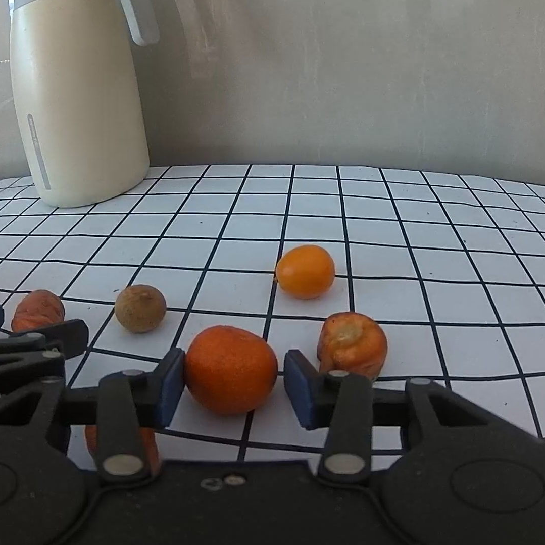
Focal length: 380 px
**To bring the large orange at pixel [232, 368] horizontally closer to the shrivelled orange-brown fruit at pixel [352, 343], is moving it rightward in the image the wrong way?**
no

**Which would survive longer if the image were gradually cropped from the right: the shrivelled orange-brown fruit at pixel [352, 343] or the large orange at pixel [232, 368]?**
the large orange

